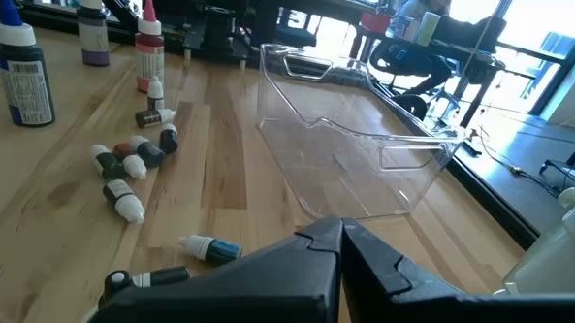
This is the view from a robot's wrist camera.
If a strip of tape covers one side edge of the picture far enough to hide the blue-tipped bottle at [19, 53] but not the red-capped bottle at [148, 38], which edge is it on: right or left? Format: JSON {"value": "left"}
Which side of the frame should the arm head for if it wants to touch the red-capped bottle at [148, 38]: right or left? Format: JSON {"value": "left"}
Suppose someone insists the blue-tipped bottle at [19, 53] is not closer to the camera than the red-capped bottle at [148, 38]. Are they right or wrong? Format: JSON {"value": "wrong"}
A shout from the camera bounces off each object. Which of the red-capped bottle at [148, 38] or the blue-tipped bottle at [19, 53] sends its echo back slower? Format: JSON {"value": "the red-capped bottle"}
